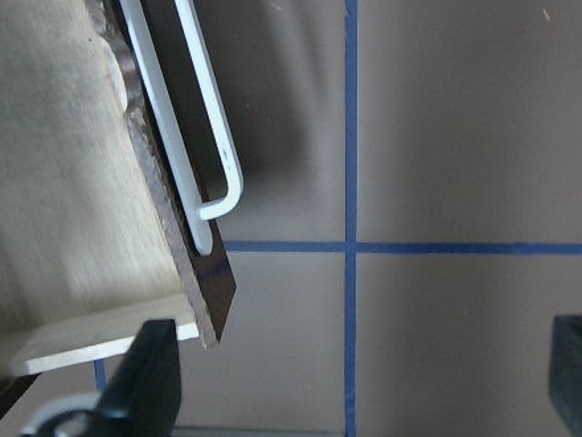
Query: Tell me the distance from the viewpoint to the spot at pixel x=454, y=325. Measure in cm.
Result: 54.4 centimetres.
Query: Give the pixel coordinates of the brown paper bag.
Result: Not in the image.
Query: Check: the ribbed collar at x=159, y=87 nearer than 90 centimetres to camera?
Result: Not visible.
